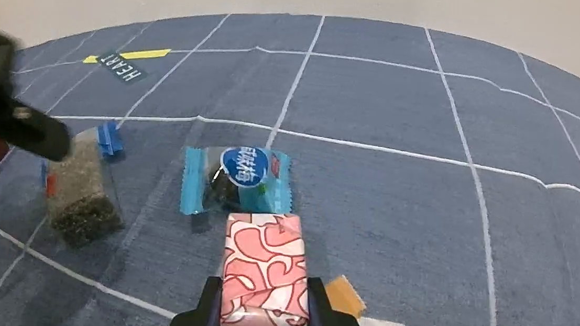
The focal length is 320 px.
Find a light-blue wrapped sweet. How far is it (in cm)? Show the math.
Position in the image: (238, 180)
Edge pixels: (182, 180), (289, 180)
Size in pixels = 289 − 182 = 107 px
Physical size ≈ 5.2 cm
Distance from the camera = focal length × physical size / size in pixels = 320 × 5.2 / 107 = 15.6 cm
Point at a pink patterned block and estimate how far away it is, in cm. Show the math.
Position in the image: (264, 274)
Edge pixels: (221, 278), (307, 280)
Size in pixels = √((307 − 221)² + (280 − 278)²) = 86 px
Physical size ≈ 3.0 cm
Distance from the camera = focal length × physical size / size in pixels = 320 × 3.0 / 86 = 11.2 cm
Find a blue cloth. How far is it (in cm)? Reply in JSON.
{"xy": [426, 232], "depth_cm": 14.2}
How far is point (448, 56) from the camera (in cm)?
26.4
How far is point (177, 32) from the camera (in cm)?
36.1
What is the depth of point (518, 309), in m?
0.107
